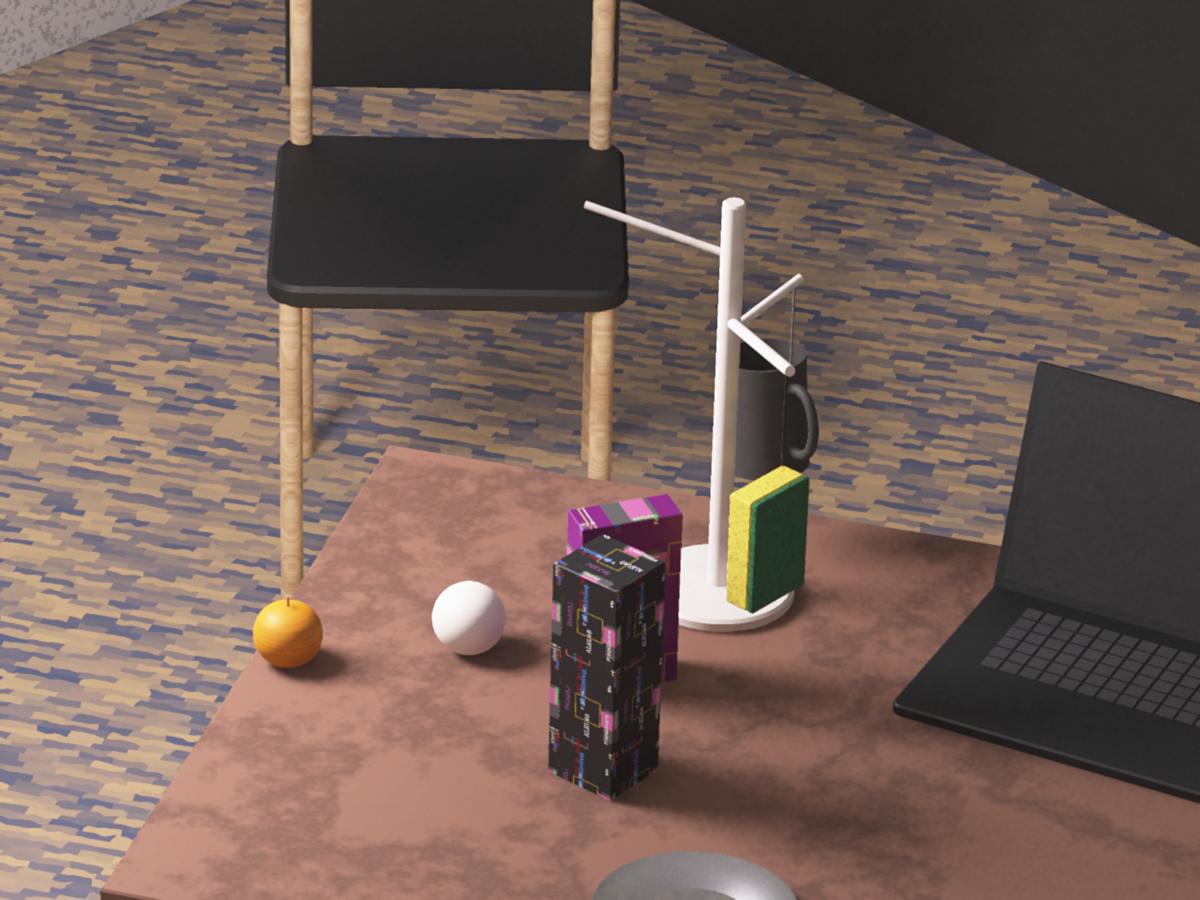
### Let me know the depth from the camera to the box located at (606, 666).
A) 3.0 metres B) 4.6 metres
B)

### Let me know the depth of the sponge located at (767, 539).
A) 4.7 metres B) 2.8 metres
A)

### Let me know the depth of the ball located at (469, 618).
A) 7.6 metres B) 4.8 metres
B)

